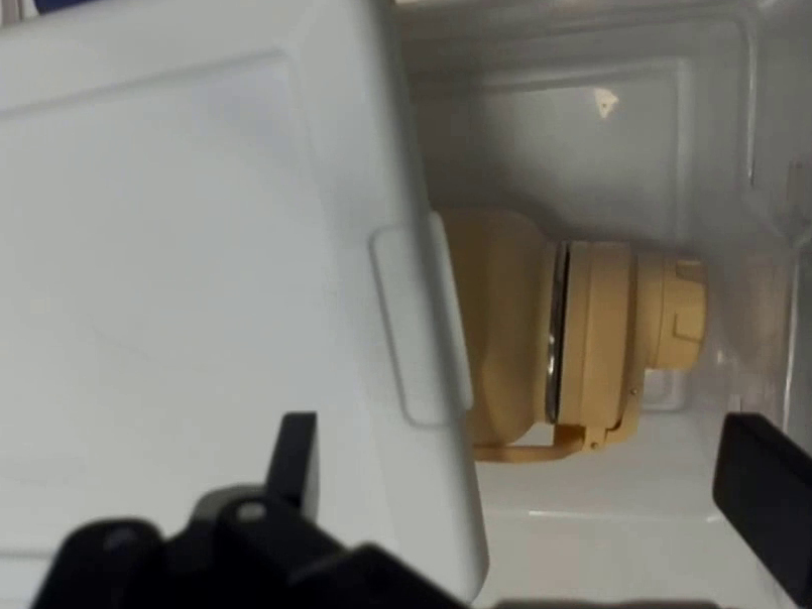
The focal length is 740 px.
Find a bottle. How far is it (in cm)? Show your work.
Pixel: (582, 312)
Edges: (572, 242), (598, 448)
Size in the image = sqrt((598 - 572)**2 + (448 - 242)**2) = 208 px
Physical size ~ 7.2 cm
Distance = focal length * physical size / size in the image = 740 * 7.2 / 208 = 25.6 cm
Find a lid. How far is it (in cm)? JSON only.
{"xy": [84, 244], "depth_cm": 23.7}
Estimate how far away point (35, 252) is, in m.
0.243
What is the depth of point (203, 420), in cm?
25.2
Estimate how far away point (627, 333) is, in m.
0.237
